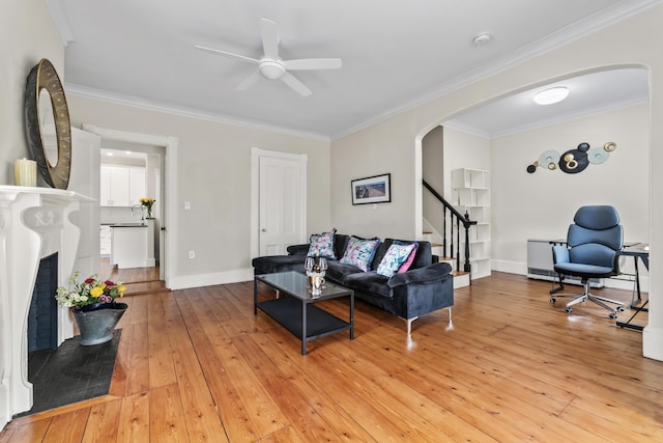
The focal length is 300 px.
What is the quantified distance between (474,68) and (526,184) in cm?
305

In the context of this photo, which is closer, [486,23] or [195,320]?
[486,23]

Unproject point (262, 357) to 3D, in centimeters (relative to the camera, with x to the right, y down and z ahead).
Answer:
(-52, 103, 229)

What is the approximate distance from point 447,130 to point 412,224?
2.01 meters

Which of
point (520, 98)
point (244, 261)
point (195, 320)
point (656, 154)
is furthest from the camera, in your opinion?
point (244, 261)

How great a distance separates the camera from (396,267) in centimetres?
331

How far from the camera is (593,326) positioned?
2900 mm

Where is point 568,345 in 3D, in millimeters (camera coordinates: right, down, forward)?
(1951, 1024, 2482)

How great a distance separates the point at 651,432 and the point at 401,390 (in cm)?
120

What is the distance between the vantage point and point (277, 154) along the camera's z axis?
5219 mm

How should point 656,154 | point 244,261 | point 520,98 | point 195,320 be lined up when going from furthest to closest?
point 244,261 > point 520,98 > point 195,320 > point 656,154

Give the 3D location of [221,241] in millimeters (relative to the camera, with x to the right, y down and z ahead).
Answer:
(-1740, 310, 4750)

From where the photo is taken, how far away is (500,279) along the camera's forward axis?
500cm

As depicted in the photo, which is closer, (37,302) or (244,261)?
(37,302)

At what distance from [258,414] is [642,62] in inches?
140

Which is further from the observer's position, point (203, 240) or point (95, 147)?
point (203, 240)

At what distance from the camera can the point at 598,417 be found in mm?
1596

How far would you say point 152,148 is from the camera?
16.1 feet

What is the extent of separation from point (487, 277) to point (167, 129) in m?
5.60

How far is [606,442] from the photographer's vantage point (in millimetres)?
1413

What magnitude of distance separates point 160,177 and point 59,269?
3.20m

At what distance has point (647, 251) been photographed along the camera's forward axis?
247cm

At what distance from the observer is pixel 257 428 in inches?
59.6
